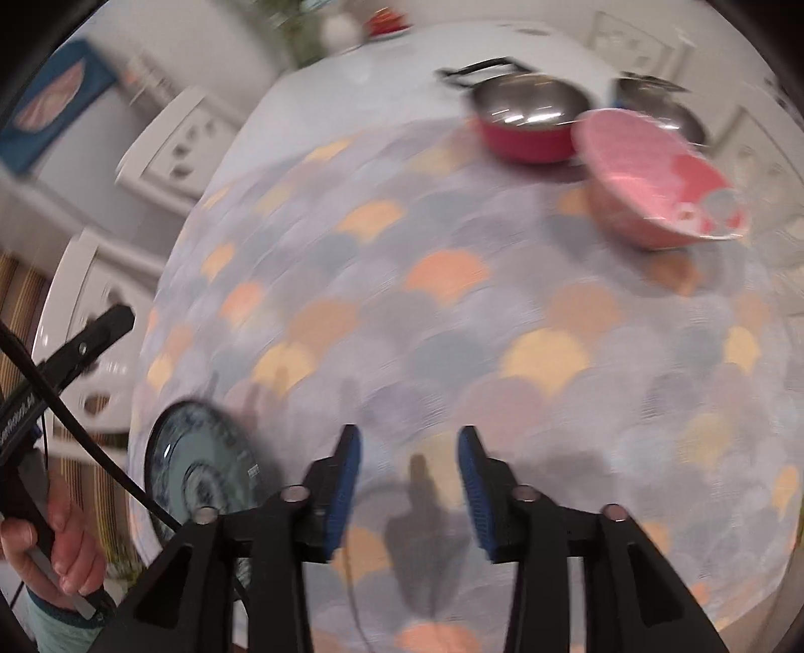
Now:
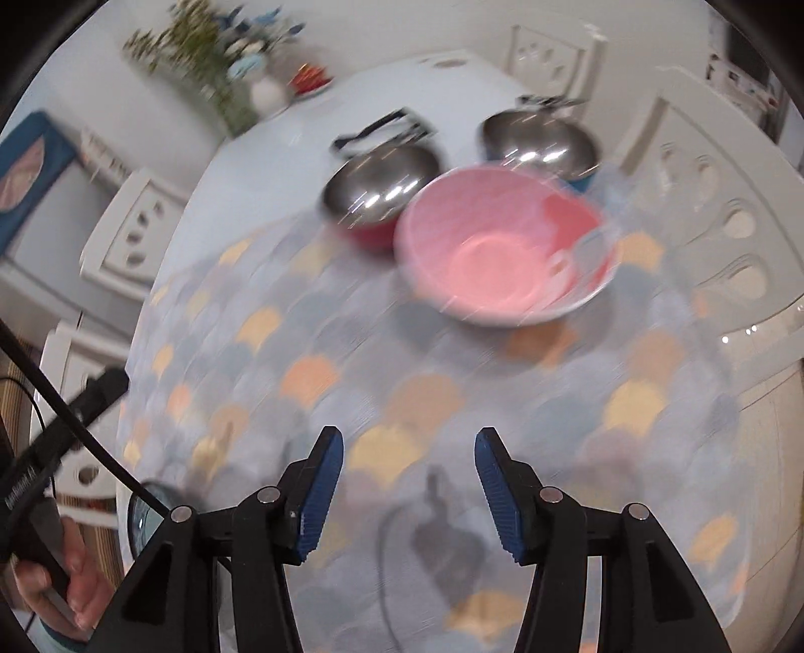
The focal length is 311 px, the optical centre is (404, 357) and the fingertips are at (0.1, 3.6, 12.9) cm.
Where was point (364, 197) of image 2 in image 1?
[505, 114]
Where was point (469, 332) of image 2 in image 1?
[620, 250]
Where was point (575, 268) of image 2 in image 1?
[706, 216]
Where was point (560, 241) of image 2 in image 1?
[687, 194]
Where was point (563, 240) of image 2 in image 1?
[690, 194]
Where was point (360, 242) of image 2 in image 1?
[511, 150]
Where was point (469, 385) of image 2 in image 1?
[625, 300]
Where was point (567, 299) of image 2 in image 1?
[711, 236]
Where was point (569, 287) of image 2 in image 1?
[706, 229]
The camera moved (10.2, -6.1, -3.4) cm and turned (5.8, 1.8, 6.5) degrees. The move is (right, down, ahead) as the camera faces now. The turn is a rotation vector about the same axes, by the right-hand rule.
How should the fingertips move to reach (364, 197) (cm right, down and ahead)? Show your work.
Match in image 1: (505, 114)
Lens distortion: too large to triangulate
Depth by eye ≈ 27.9 cm
Right of the camera ≈ -4.0 cm
Down from the camera ≈ -15.9 cm
Offset = (right, down, depth) - fingertips = (-4.0, -15.9, 27.9) - (0.1, 3.6, 12.9) = (-4.1, -19.5, 15.0) cm
Is that point where the fingertips would close? no
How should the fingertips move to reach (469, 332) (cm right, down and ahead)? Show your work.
Match in image 1: (620, 250)
Lens distortion: too large to triangulate
Depth by eye ≈ 23.8 cm
Right of the camera = (x - centre x) · depth / focal length = (469 - 404) · 23.8 / 311 = 5.0 cm
Down from the camera = (y - centre y) · depth / focal length = (332 - 357) · 23.8 / 311 = -1.9 cm
Offset = (right, down, depth) - fingertips = (5.0, -1.9, 23.8) - (0.1, 3.6, 12.9) = (4.9, -5.5, 10.9) cm
Is that point where the fingertips would close? no
